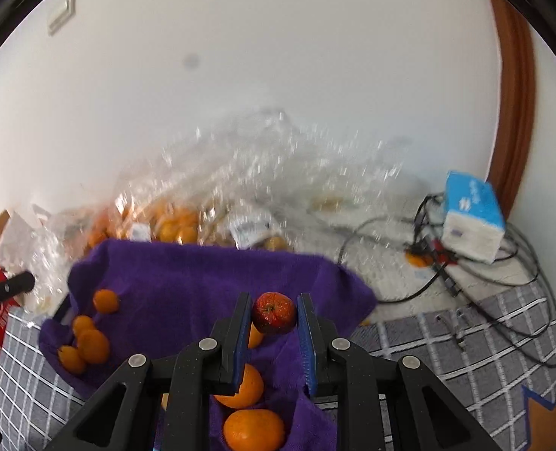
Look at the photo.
**Question:** Tell me the distance from the camera to the spot at pixel (456,124).
**Answer:** 28.0 centimeters

**Question:** Length of the straight line joining the small red apple at (274,313) and the blue-white box at (472,222)?
**Answer:** 26.4 centimeters

**Question:** Please determine how far apart the spot at pixel (116,276) and the spot at pixel (316,364) are.
**Answer:** 31.8 centimeters

**Question:** Which object has the greater depth, the spot at pixel (84,218) or the small red apple at (274,313)?
**Answer:** The spot at pixel (84,218)

**Question:** How far does the blue-white box at (472,222) lie from the point of view of this shot?
**Answer:** 20.9 centimeters

**Question:** Tell me: the spot at pixel (143,369) or the spot at pixel (116,276), which is nearer the camera?
**Answer:** The spot at pixel (143,369)

**Question:** Of the two, the spot at pixel (318,433) and the spot at pixel (273,80), which one is farther back?
**Answer:** The spot at pixel (273,80)

